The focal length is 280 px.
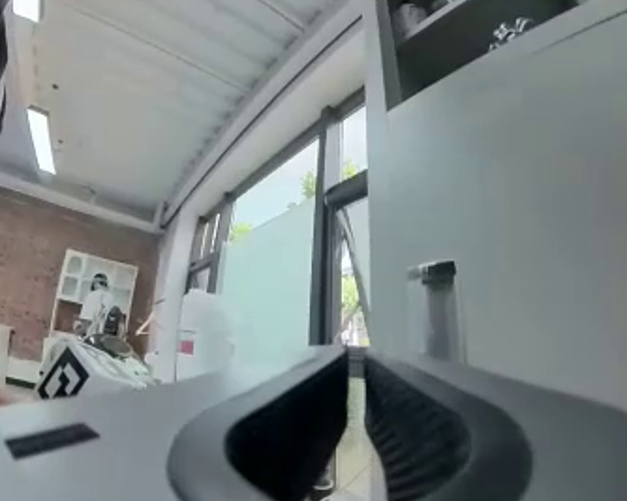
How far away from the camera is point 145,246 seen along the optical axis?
13.447ft

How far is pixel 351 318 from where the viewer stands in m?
1.40

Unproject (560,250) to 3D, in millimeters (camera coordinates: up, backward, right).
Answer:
(-4, -128, 141)

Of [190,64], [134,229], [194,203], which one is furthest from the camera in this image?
[134,229]

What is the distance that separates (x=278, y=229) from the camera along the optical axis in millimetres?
2055

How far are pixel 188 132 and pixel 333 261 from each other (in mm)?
2078

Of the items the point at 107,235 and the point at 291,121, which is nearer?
the point at 291,121

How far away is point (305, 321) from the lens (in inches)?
62.36

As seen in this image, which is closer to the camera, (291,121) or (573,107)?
(573,107)

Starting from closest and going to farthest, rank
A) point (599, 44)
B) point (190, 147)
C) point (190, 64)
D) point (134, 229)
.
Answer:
1. point (599, 44)
2. point (190, 64)
3. point (190, 147)
4. point (134, 229)

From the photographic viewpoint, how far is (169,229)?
12.941 feet

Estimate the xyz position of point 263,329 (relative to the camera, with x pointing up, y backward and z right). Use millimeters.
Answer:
(-530, -1927, -338)

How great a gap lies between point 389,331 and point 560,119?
0.20 metres

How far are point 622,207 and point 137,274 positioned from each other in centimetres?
473.1

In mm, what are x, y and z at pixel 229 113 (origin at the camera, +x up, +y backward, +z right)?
(1166, -2293, -755)

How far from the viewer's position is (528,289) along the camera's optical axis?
0.14 meters

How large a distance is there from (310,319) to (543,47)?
1364 millimetres

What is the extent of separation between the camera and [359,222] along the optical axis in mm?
1433

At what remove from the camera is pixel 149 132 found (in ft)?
8.31

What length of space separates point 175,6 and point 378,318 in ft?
6.98

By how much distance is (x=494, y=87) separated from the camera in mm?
178

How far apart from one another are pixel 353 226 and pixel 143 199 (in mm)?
3692

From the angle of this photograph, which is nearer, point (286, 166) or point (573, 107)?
point (573, 107)
